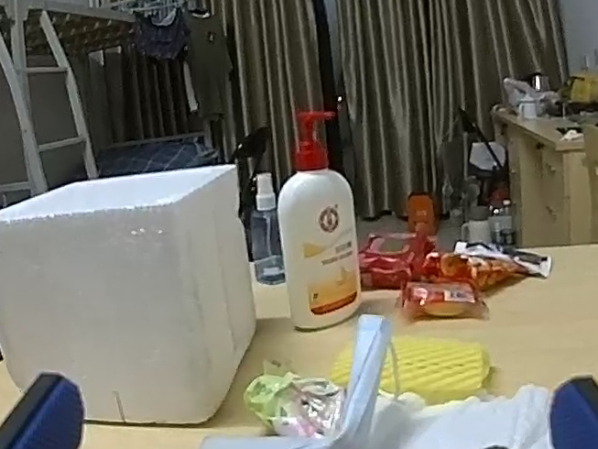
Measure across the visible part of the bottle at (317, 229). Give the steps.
Physical size ~ 20.0 cm
Edge pixels: (305, 111), (328, 325)
Size in pixels = sqrt((328 - 305)**2 + (325 - 111)**2) = 215 px
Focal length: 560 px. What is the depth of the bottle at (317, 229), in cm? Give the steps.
Distance = focal length * physical size / size in pixels = 560 * 20.0 / 215 = 52.1 cm
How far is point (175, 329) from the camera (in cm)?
35.8
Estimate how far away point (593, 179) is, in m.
1.19
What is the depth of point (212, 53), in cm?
373.1
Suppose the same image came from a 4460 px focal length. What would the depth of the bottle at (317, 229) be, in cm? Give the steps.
Distance = focal length * physical size / size in pixels = 4460 * 20.0 / 215 = 414.9 cm
